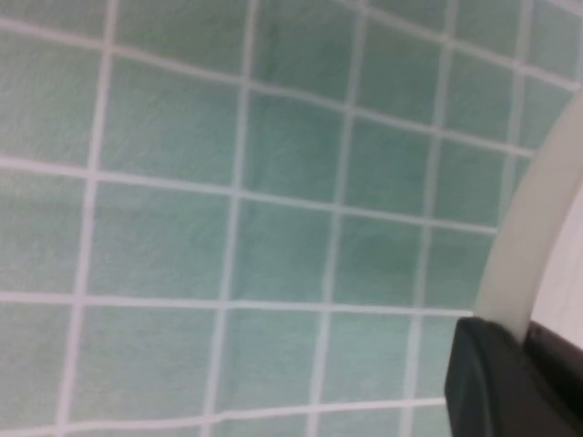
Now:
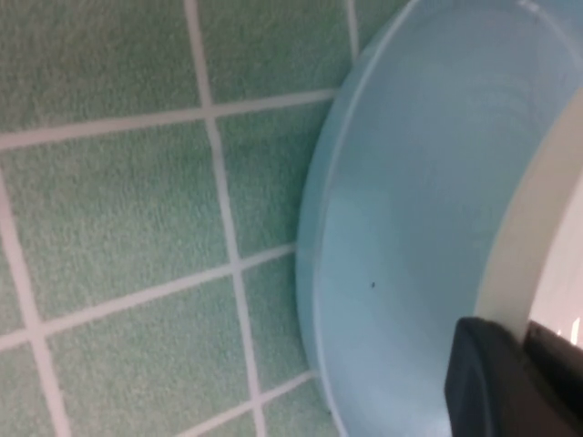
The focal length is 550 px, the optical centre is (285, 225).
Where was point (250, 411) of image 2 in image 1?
hidden
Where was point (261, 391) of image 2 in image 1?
hidden
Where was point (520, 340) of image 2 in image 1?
on the gripper
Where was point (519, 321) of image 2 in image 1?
moved
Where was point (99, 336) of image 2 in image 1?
hidden
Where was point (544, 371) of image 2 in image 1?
on the gripper
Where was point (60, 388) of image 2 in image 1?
hidden
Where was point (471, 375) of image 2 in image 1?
on the gripper
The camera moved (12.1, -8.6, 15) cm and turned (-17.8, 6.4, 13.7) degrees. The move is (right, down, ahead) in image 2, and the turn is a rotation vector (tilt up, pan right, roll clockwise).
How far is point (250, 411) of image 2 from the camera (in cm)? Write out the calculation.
Match in image 1: hidden, so can't triangulate
Depth by eye: about 14.5 cm
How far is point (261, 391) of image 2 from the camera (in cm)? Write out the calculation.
Match in image 1: hidden, so can't triangulate
Depth by eye: about 14.7 cm
